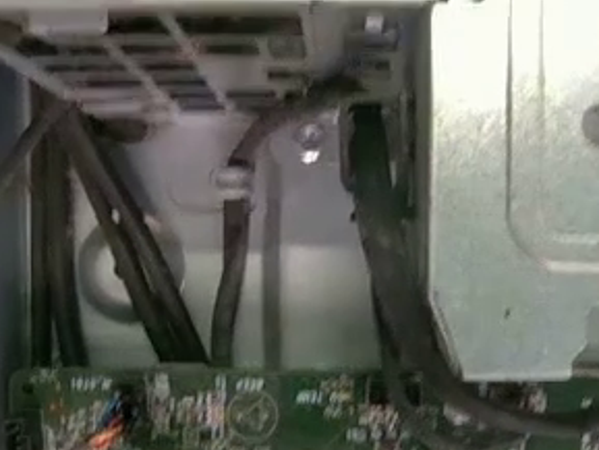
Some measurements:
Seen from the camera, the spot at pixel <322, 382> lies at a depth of 19.7 centimeters.
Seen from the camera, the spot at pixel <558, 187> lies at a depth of 11.5 centimeters.
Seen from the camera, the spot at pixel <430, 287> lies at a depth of 11.5 centimeters.
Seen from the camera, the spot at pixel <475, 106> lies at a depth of 11.6 centimeters.
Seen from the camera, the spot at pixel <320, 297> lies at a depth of 21.2 centimeters.
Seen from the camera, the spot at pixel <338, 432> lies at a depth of 19.6 centimeters.
